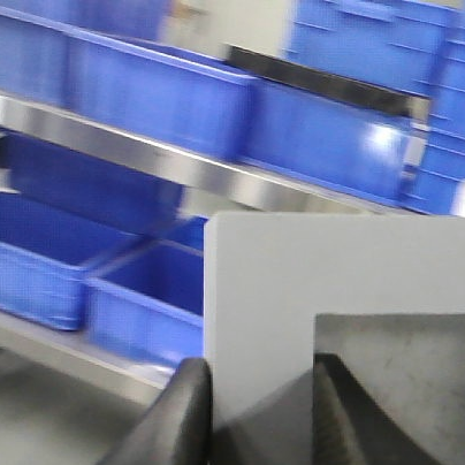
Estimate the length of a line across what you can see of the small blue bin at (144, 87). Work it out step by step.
True size ≈ 35.7 cm
Endpoints: (72, 67), (248, 117)
Apparent size = √((248 - 72)² + (117 - 67)²) = 183 px
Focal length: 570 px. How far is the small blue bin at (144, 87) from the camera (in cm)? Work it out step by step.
Distance from the camera = focal length · true size / apparent size = 570 · 35.7 / 183 = 111.2 cm
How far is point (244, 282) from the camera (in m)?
0.114
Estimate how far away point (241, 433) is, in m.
0.114
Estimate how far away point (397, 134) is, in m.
1.063
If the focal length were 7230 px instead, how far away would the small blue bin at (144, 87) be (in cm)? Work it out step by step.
Distance from the camera = focal length · true size / apparent size = 7230 · 35.7 / 183 = 1410.4 cm
